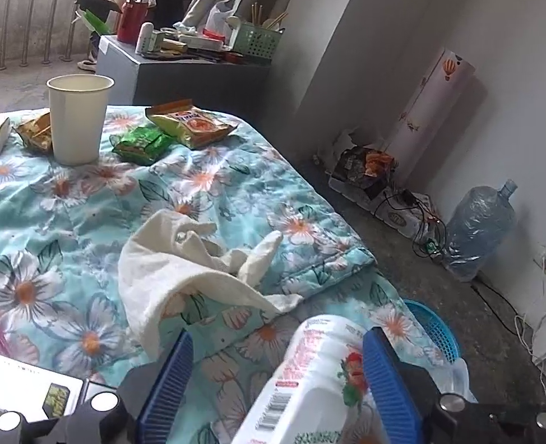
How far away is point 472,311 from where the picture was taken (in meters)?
1.251

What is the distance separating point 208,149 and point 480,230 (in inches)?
50.75

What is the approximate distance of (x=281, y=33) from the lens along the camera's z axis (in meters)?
1.202

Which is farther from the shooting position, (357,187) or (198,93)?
(357,187)

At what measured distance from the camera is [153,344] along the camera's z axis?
0.205 metres

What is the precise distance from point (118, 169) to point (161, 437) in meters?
0.324

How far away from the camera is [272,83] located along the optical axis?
54.67 inches

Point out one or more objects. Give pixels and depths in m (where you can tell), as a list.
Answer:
- white cloth (195,260)
- paper cup (78,118): 0.292 m
- white drink bottle (290,441): 0.154 m

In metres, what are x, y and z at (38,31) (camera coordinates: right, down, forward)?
(-1.424, -1.213, 1.527)

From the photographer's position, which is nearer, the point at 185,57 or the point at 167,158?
the point at 167,158

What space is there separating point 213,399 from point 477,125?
1.645 metres

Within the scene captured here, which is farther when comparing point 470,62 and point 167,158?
point 470,62

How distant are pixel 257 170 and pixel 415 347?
27.8cm

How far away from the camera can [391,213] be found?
1436 millimetres

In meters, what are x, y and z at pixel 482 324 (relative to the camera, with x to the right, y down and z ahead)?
(0.883, 0.413, 1.214)

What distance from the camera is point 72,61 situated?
1.776 metres

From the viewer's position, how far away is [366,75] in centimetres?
148.1

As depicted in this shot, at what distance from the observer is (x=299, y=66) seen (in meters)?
1.294
